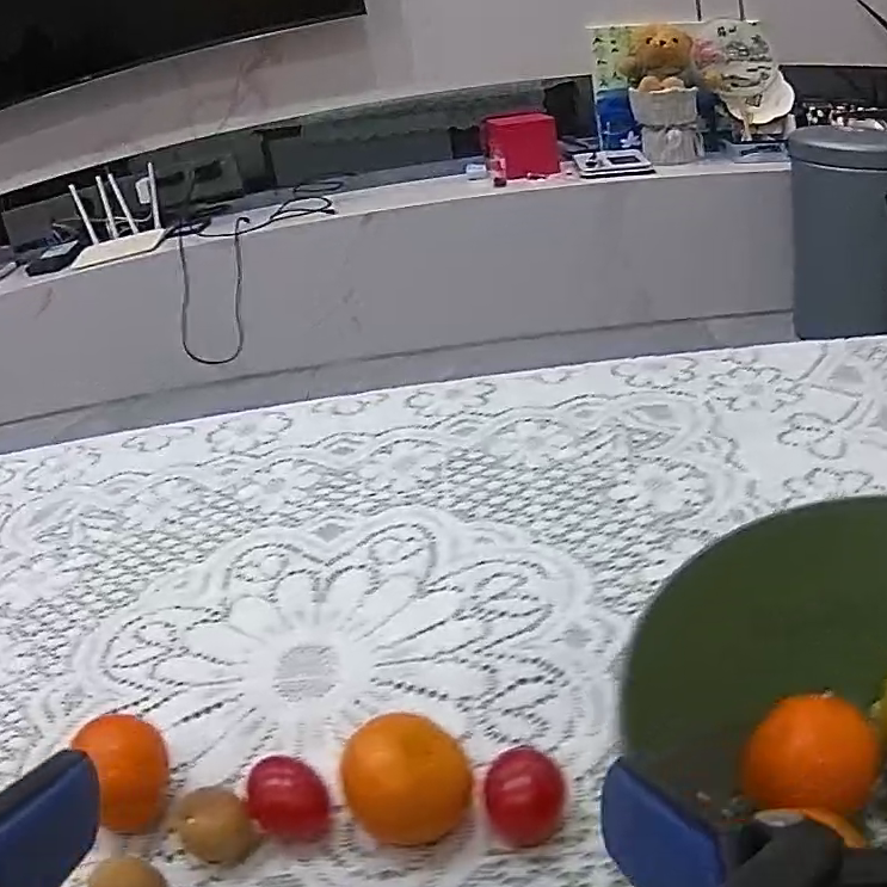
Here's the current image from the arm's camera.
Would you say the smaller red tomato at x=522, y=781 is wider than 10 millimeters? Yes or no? yes
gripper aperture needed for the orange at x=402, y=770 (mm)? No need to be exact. Looks like 45 millimeters.
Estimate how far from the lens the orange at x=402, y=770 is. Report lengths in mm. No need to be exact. I'd estimate 281 millimeters.
